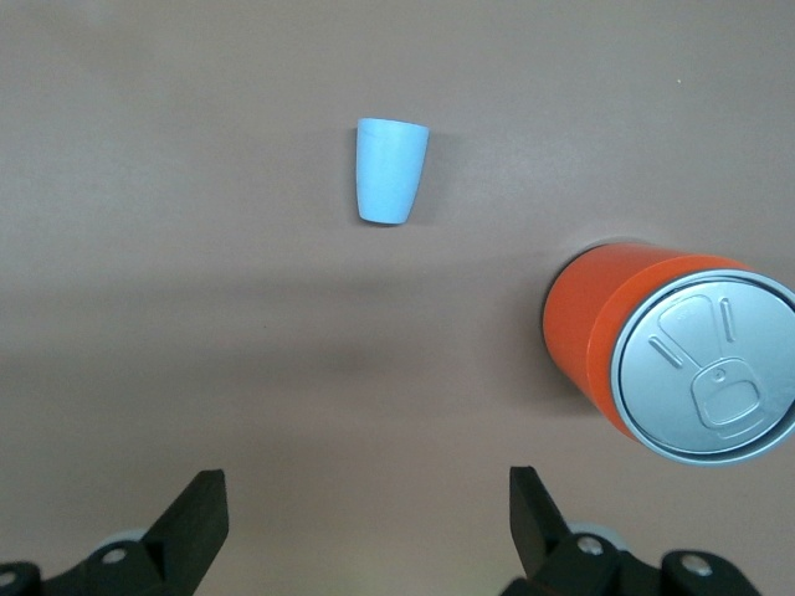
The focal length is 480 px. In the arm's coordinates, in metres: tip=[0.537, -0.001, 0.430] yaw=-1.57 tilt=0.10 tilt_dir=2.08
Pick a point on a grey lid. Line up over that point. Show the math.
Grey lid: pixel (702, 373)
Spot straight below the gripper: (418, 290)
Error right in the image: about 0.237 m
Error up in the image: about -0.038 m
Image right, in the arm's axes = (cos(yaw), sin(yaw)) = (cos(-1.57), sin(-1.57)) = (0.001, -1.000)
Image up, in the arm's axes = (-sin(yaw), cos(yaw)) = (1.000, 0.001)
Move = error right * image right + error up * image up = 0.237 * (0.001, -1.000) + (-0.038) * (1.000, 0.001) = (-0.038, -0.237) m
Goal = tip + move = (0.537, -0.001) + (-0.038, -0.237) = (0.499, -0.238) m
Distance to move = sqrt((-0.038)^2 + (-0.237)^2) = 0.240 m
Already lined up (within 0.02 m)? 0.240 >= 0.02, so no
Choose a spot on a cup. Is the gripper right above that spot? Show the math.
Cup: pixel (390, 145)
Spot straight below the gripper: (418, 290)
Error right in the image: about -0.024 m
Error up in the image: about 0.163 m
Image right, in the arm's axes = (cos(yaw), sin(yaw)) = (cos(-1.57), sin(-1.57)) = (0.001, -1.000)
Image up, in the arm's axes = (-sin(yaw), cos(yaw)) = (1.000, 0.001)
Move = error right * image right + error up * image up = -0.024 * (0.001, -1.000) + 0.163 * (1.000, 0.001) = (0.163, 0.024) m
Goal = tip + move = (0.537, -0.001) + (0.163, 0.024) = (0.700, 0.023) m
Distance to move = sqrt(0.163^2 + 0.024^2) = 0.165 m
Lined up (within 0.02 m)? 0.165 >= 0.02, so no
